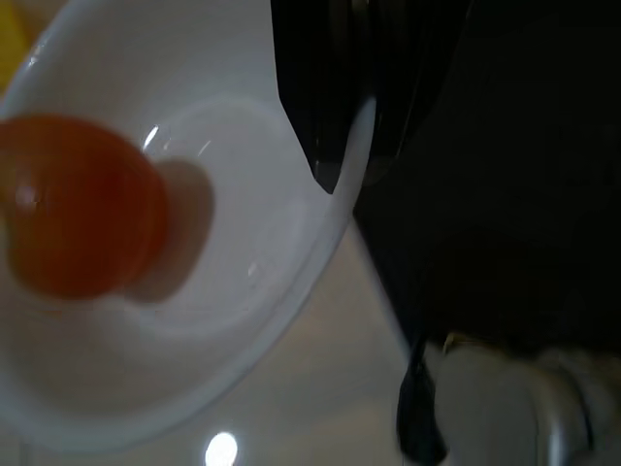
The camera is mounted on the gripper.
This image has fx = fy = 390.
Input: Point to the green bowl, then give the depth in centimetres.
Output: Not found.
Input: Could you estimate how far pixel 223,84 is from the camera, in centimetres? Digits only.
Output: 15
Input: Find the white bowl and give the pixel.
Output: 174,320
